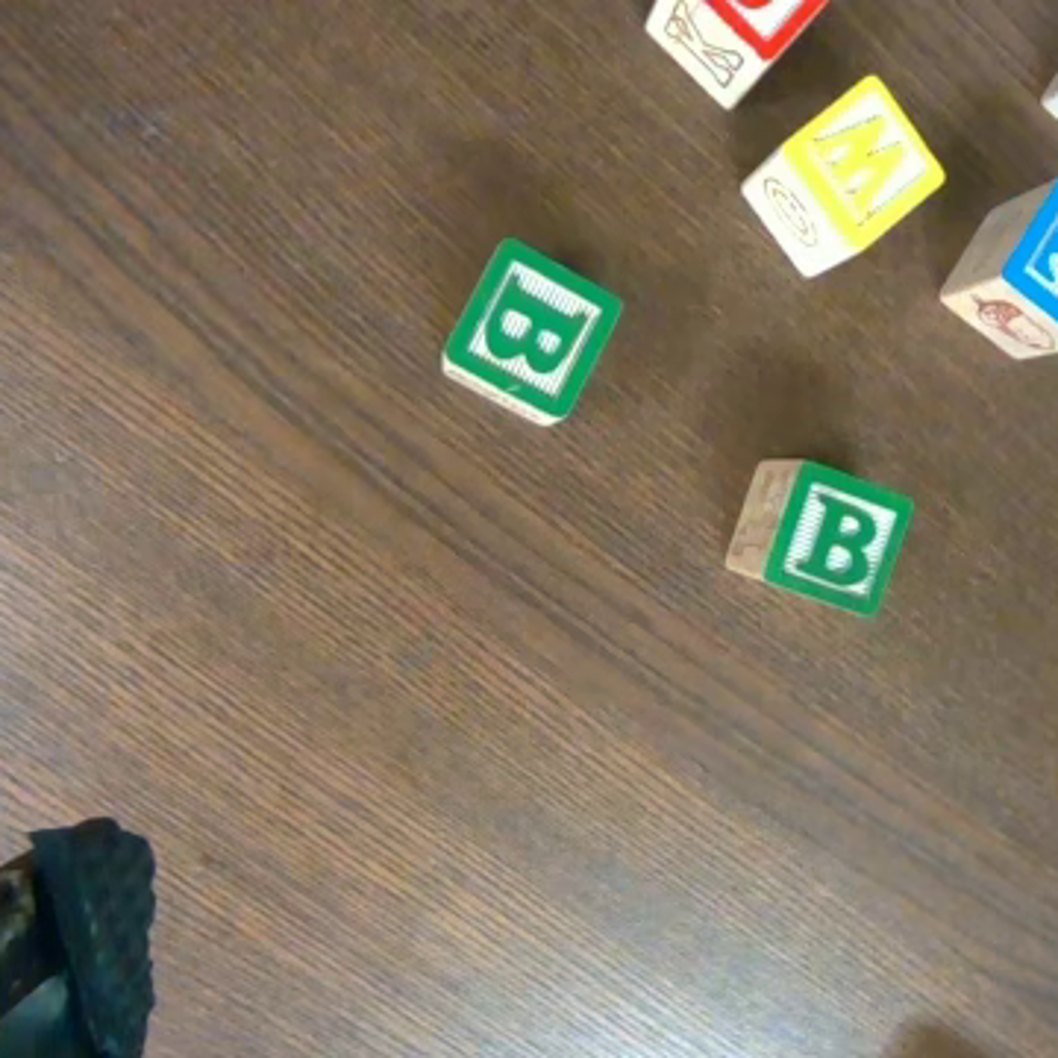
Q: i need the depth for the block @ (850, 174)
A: It's 21.6 cm away.
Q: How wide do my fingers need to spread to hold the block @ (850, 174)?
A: About 4.0 cm.
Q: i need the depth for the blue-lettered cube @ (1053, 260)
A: Estimated at 22.5 cm.
